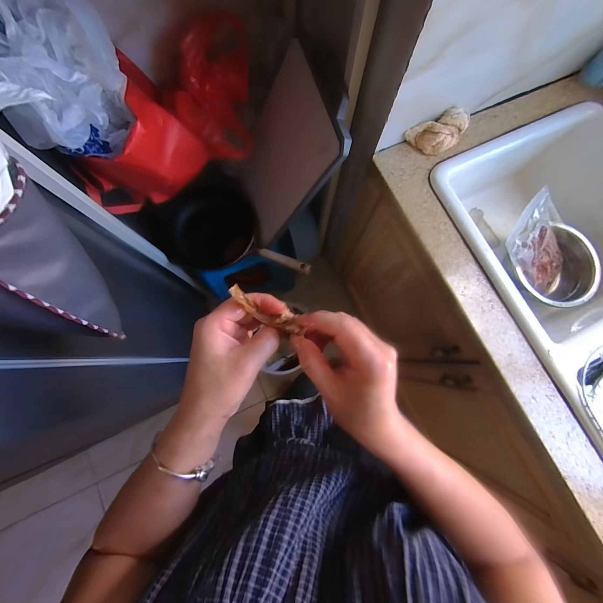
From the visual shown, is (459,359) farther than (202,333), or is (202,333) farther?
(459,359)

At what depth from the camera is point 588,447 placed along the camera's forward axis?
19.08 inches

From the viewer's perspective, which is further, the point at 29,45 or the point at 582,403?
the point at 582,403

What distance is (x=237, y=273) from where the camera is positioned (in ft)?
3.337

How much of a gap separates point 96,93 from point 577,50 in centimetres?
98.1

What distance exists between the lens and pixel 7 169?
186mm

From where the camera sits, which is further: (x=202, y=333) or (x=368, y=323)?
(x=368, y=323)

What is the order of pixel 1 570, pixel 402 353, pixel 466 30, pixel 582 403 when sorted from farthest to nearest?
pixel 1 570 > pixel 402 353 > pixel 582 403 > pixel 466 30

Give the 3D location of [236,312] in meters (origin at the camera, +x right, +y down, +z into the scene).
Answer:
(-0.055, 0.009, 0.228)

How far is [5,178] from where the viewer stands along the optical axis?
0.605 ft

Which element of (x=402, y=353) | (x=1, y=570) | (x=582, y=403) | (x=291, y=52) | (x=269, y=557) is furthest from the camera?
(x=1, y=570)

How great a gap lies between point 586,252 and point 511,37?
0.513 m

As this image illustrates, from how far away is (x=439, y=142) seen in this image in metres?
0.574

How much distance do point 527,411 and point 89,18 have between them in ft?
3.208

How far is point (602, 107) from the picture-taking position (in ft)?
1.973

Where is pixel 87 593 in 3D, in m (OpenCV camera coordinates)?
(-0.164, 0.223, 0.206)

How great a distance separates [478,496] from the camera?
25.5 cm

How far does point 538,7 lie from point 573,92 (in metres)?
0.346

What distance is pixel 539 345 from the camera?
0.508 metres

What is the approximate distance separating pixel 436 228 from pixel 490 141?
0.256 m

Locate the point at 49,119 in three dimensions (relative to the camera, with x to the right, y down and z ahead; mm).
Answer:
(-380, -274, 406)

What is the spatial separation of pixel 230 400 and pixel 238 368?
26 millimetres

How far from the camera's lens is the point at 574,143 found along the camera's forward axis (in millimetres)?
661
